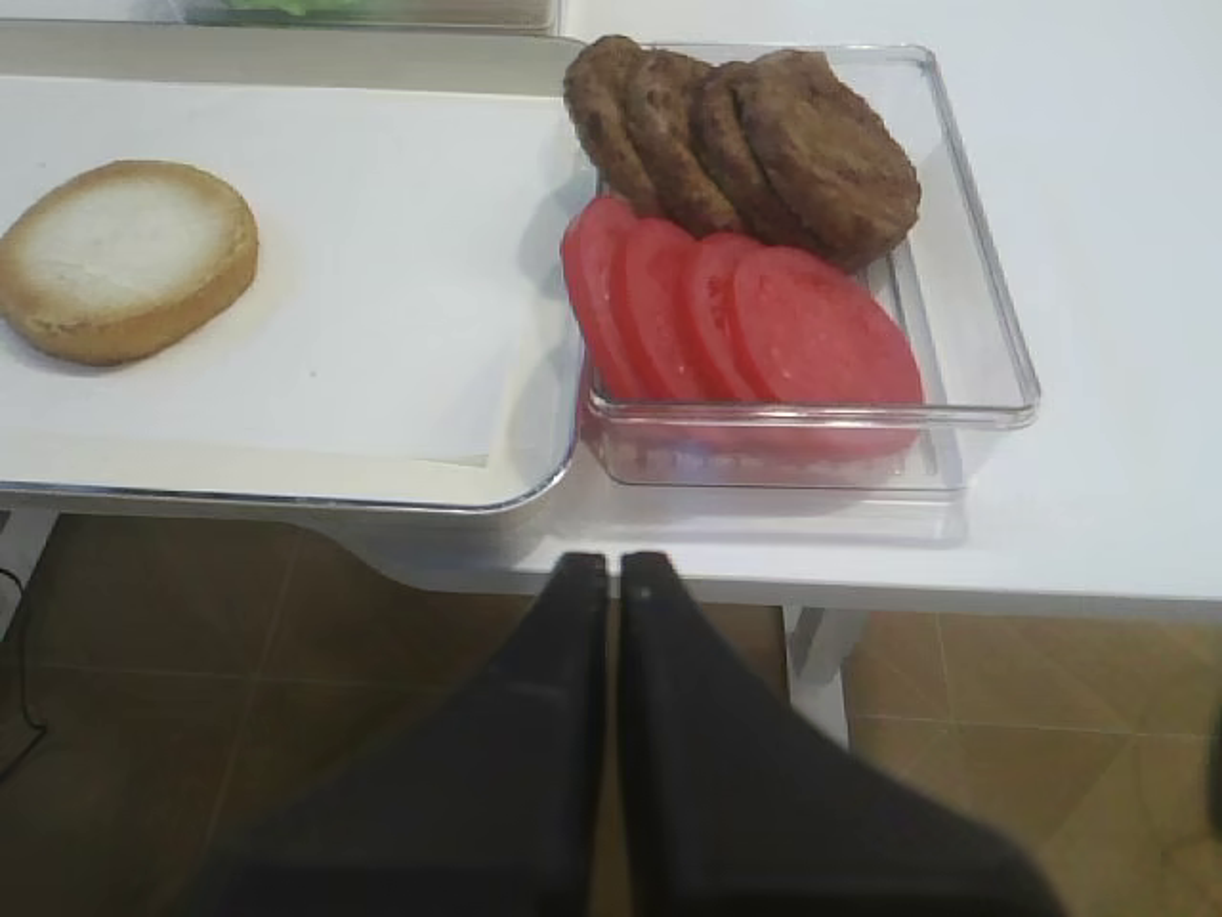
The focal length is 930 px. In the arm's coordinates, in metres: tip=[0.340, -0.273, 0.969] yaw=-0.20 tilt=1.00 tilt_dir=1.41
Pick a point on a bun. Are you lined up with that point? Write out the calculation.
Bun: pixel (126, 256)
Spot straight below the gripper: (647, 862)
Offset right in the picture: about -0.187 m
Offset up in the picture: about 0.205 m
Picture right, in the arm's axes = (cos(yaw), sin(yaw)) = (cos(-0.20), sin(-0.20)) = (0.980, -0.199)
Picture up, in the arm's axes = (-sin(yaw), cos(yaw)) = (0.199, 0.980)
Move = offset right * picture right + offset up * picture up = -0.187 * (0.980, -0.199) + 0.205 * (0.199, 0.980) = (-0.142, 0.238) m
New position = tip + move = (0.340, -0.273) + (-0.142, 0.238) = (0.198, -0.035) m
Length of the move = sqrt((-0.142)^2 + 0.238^2) = 0.277 m
Lined up (within 0.02 m)? 0.277 >= 0.02, so no
